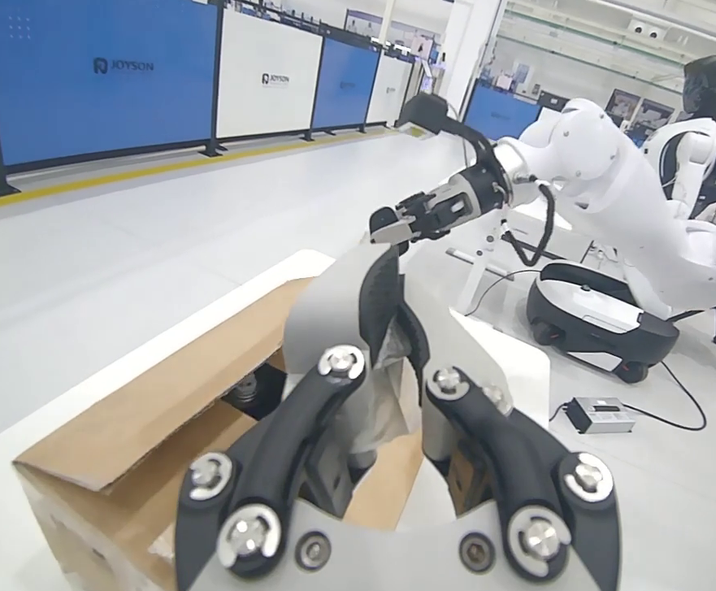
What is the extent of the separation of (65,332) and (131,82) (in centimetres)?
169.7

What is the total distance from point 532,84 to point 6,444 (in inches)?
285.40

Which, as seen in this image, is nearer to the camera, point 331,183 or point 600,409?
point 600,409

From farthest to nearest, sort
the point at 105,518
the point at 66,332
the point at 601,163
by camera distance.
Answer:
the point at 66,332 → the point at 601,163 → the point at 105,518

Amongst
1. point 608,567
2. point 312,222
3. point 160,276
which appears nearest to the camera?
point 608,567

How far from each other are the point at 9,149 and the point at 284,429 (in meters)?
2.622

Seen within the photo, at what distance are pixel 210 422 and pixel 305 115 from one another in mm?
4072

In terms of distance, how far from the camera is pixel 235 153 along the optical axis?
3228 millimetres

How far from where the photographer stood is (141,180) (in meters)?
2.421

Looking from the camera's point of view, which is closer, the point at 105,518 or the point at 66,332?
the point at 105,518

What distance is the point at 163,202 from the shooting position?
225.9cm

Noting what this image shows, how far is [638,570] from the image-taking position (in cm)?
109.8

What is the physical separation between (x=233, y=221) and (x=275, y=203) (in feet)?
1.367

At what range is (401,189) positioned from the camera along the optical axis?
342.5cm

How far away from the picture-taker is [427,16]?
5.479 meters

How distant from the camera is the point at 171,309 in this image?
1565mm

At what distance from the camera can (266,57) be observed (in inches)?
121.69

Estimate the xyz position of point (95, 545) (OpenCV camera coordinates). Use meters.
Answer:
(-0.164, 0.156, 0.253)

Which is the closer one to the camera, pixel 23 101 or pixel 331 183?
pixel 23 101

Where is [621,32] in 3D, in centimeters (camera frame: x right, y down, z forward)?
(385.0, -389.3, 503.3)

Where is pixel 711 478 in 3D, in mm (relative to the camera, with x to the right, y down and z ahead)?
(1456, 771, 1432)

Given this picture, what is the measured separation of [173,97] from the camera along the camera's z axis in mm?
2574

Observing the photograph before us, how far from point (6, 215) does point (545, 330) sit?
8.591 ft
